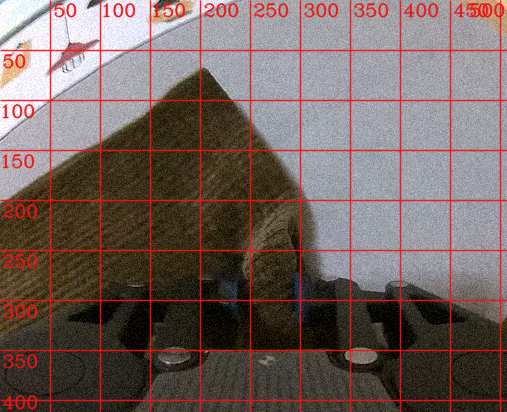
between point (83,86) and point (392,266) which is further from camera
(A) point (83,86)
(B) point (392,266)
(A)
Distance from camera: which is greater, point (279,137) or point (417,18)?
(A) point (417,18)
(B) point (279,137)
(A)
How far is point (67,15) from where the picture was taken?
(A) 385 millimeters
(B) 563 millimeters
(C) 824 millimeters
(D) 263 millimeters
(A)
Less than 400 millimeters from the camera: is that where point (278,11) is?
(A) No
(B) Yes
(B)
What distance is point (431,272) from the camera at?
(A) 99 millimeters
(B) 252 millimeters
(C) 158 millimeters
(C)
